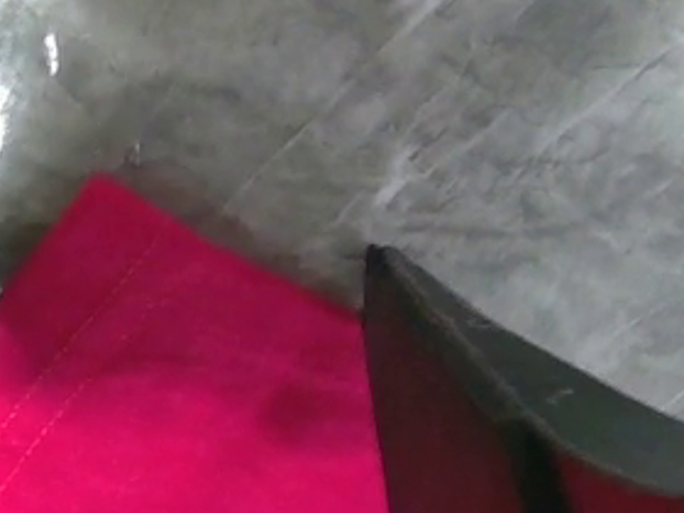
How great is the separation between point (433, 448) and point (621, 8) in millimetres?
72

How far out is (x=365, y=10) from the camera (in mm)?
138

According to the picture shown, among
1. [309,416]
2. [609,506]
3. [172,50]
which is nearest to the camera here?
[609,506]

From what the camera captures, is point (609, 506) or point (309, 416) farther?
point (309, 416)

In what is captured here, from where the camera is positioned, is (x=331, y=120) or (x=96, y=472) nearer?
(x=331, y=120)

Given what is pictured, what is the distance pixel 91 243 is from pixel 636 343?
0.09 meters

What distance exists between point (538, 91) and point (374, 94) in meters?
0.02

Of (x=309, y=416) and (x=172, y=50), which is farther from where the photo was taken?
(x=309, y=416)

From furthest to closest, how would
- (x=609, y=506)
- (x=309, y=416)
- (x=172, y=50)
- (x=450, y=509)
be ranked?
(x=309, y=416) → (x=172, y=50) → (x=450, y=509) → (x=609, y=506)

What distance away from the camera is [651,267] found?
0.16 m

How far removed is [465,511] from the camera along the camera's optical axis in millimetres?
96

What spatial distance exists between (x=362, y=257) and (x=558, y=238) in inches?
1.21

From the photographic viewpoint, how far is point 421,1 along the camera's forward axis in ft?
0.45

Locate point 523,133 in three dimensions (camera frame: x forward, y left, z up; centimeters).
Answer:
(14.8, -2.7, 1.9)

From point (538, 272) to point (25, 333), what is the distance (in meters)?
0.08

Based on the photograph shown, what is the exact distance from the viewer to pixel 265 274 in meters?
0.15

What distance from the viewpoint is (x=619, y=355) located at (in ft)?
0.55

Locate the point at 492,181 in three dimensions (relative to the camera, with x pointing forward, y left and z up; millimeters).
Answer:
(152, -23, 12)

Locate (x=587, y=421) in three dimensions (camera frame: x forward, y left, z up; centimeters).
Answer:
(8.6, -2.0, -1.4)

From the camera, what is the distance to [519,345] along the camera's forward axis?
10.6cm

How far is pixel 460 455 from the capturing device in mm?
98

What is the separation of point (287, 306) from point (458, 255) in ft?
0.09

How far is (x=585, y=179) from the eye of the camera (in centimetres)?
15.3
